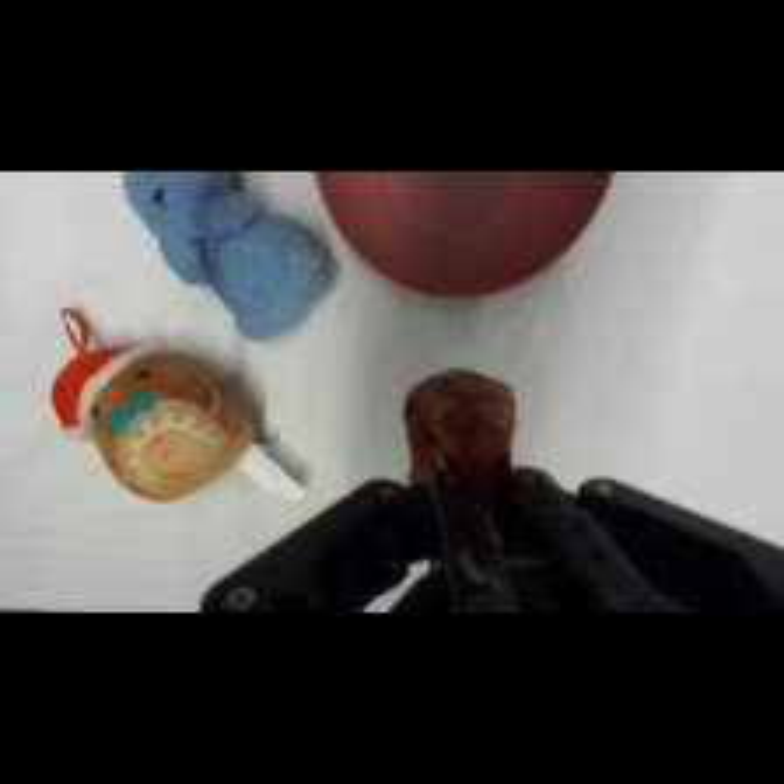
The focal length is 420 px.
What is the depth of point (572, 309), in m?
0.326
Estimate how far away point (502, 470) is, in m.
0.129
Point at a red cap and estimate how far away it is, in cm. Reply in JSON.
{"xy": [85, 383], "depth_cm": 28.3}
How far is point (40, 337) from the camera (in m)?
0.332
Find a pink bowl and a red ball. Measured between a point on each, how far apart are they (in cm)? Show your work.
Pink bowl: at (460, 225), depth ≈ 30.6 cm
Red ball: at (460, 411), depth ≈ 14.3 cm
Gap across the image ≈ 13.2 cm
Depth gap = 30.6 - 14.3 = 16.3 cm
Distance = √(gap across the image² + depth gap²) = √(13.2² + 16.3²) = 21.0 cm
